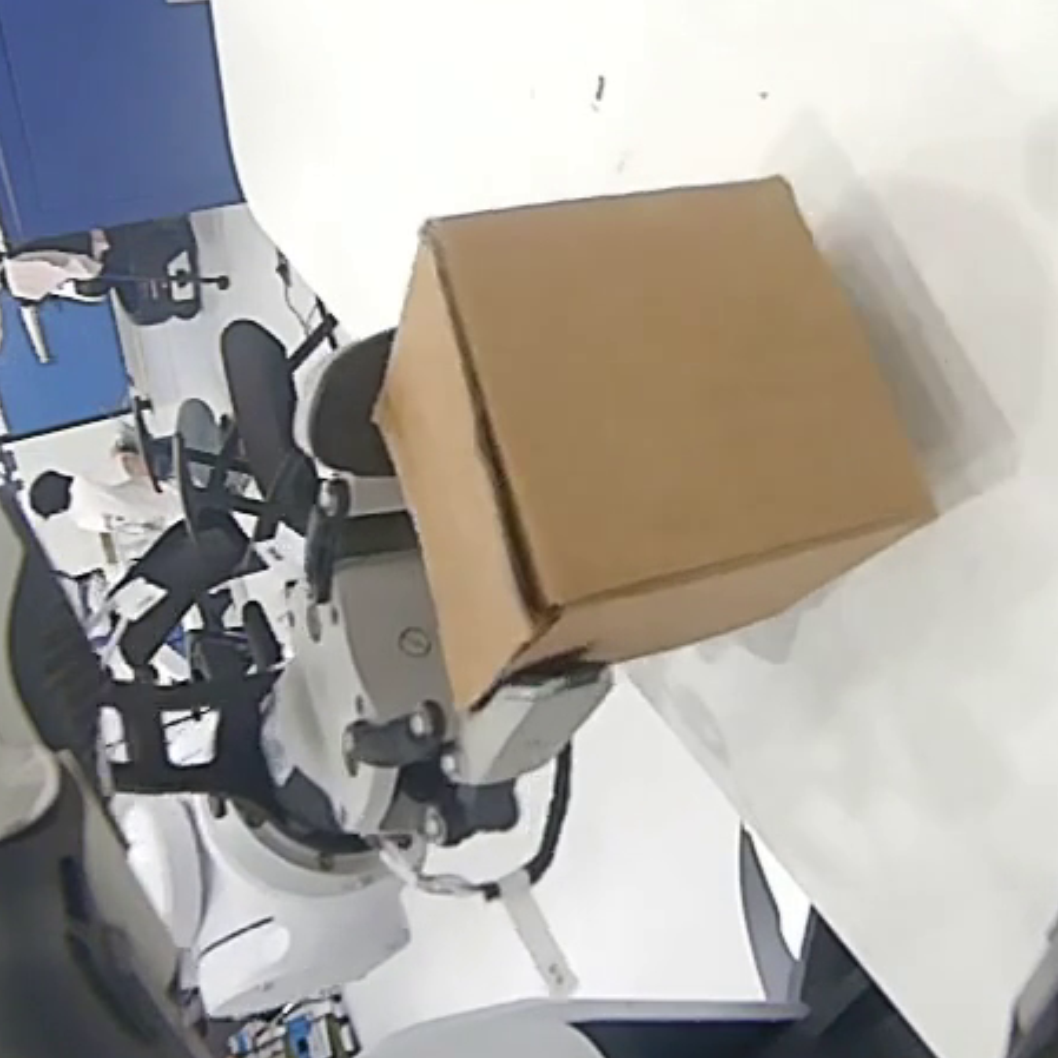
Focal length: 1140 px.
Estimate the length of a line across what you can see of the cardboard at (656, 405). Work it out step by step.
Real span ≈ 10.1 cm
Endpoints: (400, 477), (867, 347)
Span in the image = √((867 − 400)² + (477 − 347)²) = 485 px
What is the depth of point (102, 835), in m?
0.08
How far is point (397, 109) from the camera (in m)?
0.46
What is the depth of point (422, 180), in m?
0.46
